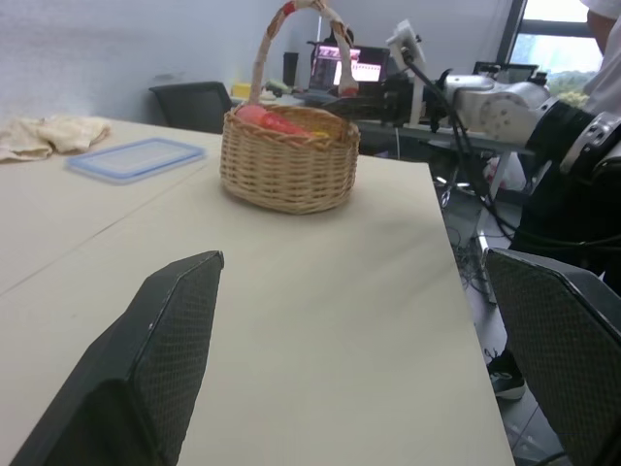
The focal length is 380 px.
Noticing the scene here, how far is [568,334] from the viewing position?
69 mm

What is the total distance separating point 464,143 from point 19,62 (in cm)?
90.8

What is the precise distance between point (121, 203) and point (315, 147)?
0.271 meters

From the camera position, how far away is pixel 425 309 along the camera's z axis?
1.190 ft

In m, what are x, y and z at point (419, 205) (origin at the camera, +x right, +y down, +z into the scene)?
(0.177, -0.045, 0.590)

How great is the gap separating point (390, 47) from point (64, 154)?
609 mm

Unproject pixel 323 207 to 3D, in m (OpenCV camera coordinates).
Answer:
(0.025, -0.037, 0.522)

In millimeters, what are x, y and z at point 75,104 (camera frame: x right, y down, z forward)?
(-574, -326, 951)

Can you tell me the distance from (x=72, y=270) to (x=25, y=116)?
0.680 meters

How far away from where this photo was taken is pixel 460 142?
1.437ft

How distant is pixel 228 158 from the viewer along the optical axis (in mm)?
529

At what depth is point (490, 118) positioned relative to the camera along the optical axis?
417 millimetres

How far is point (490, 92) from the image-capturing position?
0.412 meters

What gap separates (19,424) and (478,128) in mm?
484

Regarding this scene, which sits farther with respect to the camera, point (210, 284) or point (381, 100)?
point (381, 100)

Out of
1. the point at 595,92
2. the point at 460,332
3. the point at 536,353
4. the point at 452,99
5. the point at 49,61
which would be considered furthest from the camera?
the point at 49,61

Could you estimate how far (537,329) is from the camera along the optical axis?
3.07 inches

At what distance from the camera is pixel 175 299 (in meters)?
0.072

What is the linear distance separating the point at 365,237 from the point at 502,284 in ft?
1.253

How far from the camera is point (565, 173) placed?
1.292ft

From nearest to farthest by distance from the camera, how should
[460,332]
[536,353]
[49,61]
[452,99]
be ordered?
[536,353] → [460,332] → [452,99] → [49,61]

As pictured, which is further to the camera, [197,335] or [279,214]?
[279,214]

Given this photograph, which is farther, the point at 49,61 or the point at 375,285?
the point at 49,61
